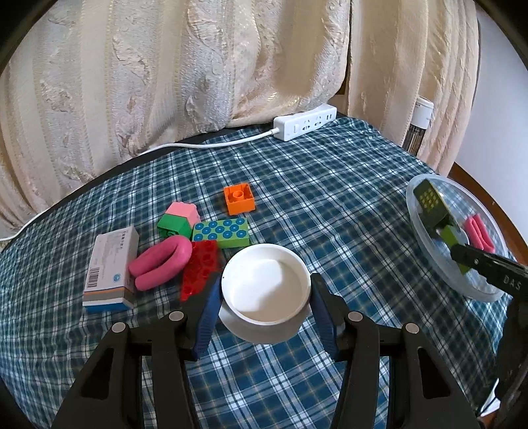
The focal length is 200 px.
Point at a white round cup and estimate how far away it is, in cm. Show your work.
Position in the image: (266, 290)
Edges: (221, 290), (310, 298)
Span in the image = √((310 − 221)² + (298 − 290)²) = 89 px
Physical span ≈ 4.9 cm
Depth = focal length × physical span ÷ span in the image = 200 × 4.9 ÷ 89 = 11.0 cm
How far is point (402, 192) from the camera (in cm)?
26.0
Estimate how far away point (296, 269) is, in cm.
11.9
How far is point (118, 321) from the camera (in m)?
0.151
